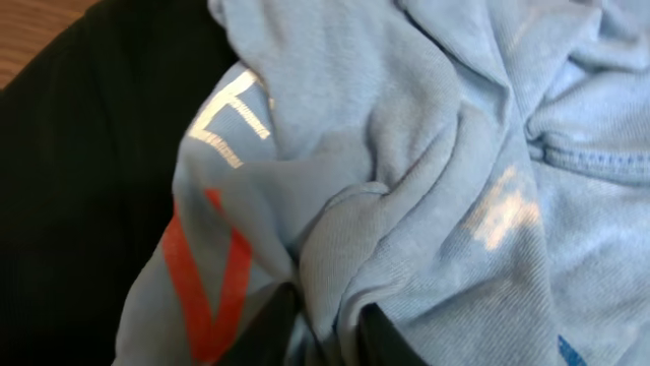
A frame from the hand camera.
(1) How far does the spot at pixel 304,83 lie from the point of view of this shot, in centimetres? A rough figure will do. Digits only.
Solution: 10
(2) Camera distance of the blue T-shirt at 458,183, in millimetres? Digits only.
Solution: 95
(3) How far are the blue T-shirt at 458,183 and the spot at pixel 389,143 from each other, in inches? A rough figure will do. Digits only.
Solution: 1
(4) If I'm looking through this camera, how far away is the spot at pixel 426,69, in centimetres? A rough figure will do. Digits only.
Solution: 10
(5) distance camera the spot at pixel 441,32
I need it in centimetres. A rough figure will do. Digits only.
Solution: 11
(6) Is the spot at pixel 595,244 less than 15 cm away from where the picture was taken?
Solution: yes
